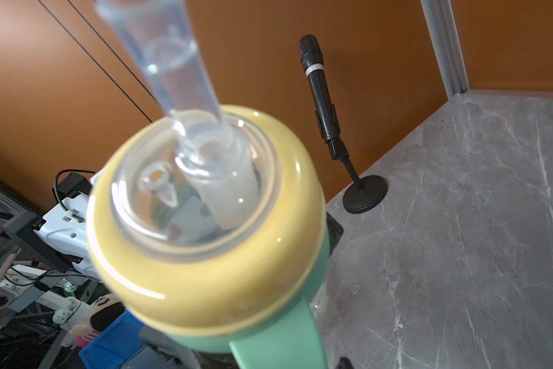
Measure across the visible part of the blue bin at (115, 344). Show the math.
Real size ~ 10.8 cm
Opposite edges: (102, 332), (126, 359)
Size in the image = sqrt((126 - 102)**2 + (359 - 332)**2) = 36 px
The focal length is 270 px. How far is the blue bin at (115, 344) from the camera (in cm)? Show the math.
Depth = focal length * real size / size in the image = 270 * 10.8 / 36 = 81.0 cm
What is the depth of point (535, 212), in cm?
39.8
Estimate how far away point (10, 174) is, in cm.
54.1
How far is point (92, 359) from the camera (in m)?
0.757
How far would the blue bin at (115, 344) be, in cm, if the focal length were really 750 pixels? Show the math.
Depth = focal length * real size / size in the image = 750 * 10.8 / 36 = 225.0 cm
